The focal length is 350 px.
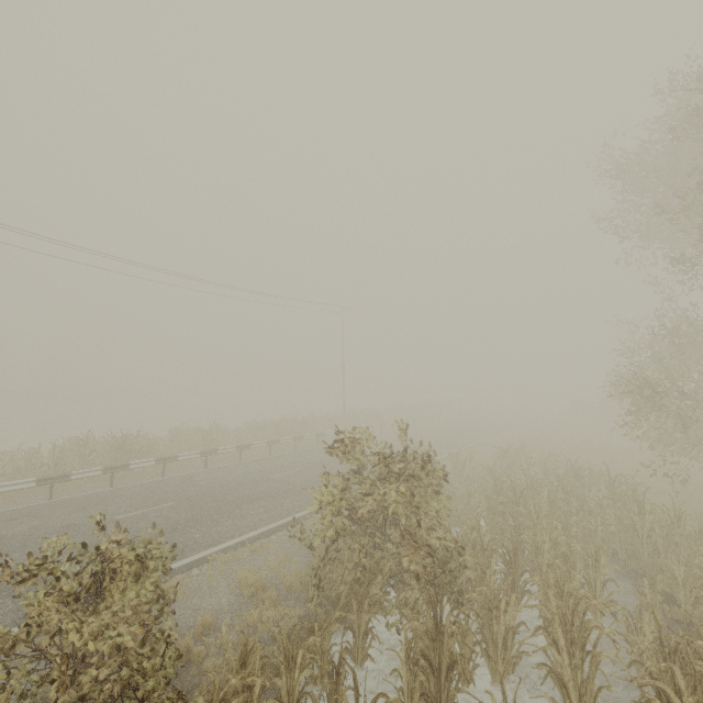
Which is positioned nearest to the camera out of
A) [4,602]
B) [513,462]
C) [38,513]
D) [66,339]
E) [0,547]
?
[4,602]

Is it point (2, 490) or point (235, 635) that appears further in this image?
point (2, 490)

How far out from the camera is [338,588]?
6.86 metres

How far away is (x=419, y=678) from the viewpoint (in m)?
4.66

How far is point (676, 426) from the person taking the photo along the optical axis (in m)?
11.3

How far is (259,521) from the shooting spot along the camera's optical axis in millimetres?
10672

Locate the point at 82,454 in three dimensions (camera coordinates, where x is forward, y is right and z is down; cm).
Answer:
(1508, -1152, 441)

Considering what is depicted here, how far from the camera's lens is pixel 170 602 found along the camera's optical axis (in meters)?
4.92

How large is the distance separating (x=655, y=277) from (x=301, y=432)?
21.7m

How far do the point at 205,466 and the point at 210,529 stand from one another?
780 cm

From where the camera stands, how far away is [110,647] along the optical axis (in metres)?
3.71

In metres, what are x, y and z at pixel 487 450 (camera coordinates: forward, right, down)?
(23.41, 9.03, 6.62)

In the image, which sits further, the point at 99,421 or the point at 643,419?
the point at 99,421

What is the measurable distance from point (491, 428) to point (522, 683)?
97.5ft

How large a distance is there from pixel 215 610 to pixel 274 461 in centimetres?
1126

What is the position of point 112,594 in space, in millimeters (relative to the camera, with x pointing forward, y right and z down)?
(4379, -2976, 3031)

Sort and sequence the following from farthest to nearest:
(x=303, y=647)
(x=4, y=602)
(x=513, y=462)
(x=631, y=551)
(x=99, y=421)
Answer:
(x=99, y=421) > (x=513, y=462) > (x=631, y=551) > (x=4, y=602) > (x=303, y=647)

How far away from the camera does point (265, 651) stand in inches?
234

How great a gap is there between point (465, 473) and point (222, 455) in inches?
514

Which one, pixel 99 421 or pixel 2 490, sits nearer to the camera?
pixel 2 490
